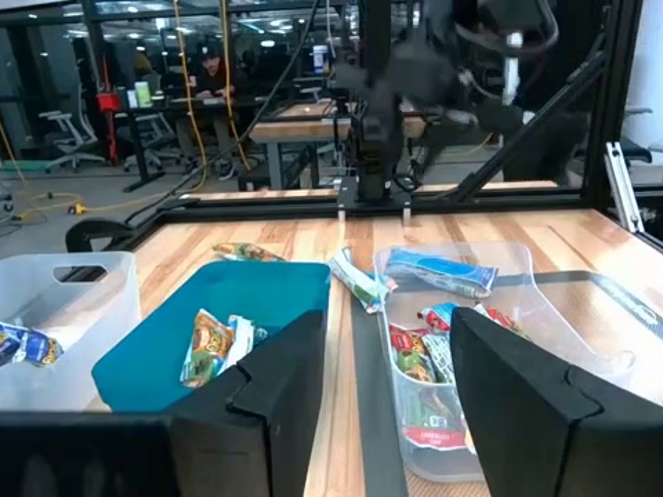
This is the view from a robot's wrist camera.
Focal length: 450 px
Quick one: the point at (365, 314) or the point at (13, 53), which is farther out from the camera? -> the point at (13, 53)
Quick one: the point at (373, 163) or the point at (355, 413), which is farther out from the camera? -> the point at (373, 163)
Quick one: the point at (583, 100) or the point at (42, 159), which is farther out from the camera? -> the point at (42, 159)
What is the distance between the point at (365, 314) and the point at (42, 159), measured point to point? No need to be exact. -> 452 cm
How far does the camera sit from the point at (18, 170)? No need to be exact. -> 397 cm
